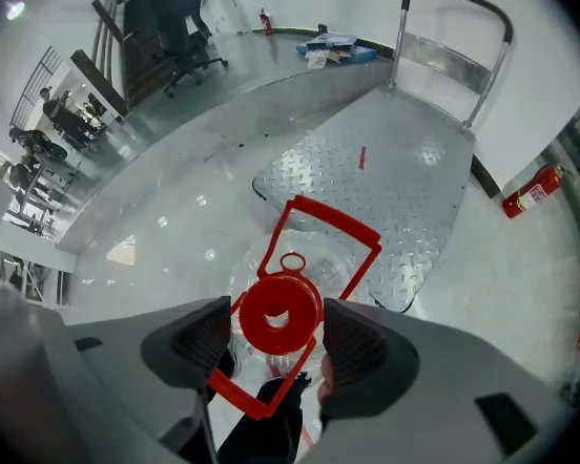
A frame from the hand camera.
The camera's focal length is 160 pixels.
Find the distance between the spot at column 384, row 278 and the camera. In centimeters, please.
41 cm
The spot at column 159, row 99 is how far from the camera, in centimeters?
100 cm
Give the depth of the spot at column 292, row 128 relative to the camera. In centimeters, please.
86 cm
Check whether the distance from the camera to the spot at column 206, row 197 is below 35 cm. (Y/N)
N
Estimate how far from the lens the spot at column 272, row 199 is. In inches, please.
20 in
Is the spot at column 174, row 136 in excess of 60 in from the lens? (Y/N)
N
